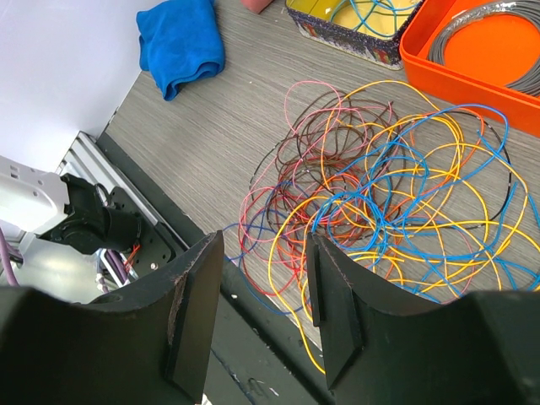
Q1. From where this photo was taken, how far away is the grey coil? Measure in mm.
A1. about 323 mm

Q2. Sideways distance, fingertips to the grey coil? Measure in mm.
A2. right by 252 mm

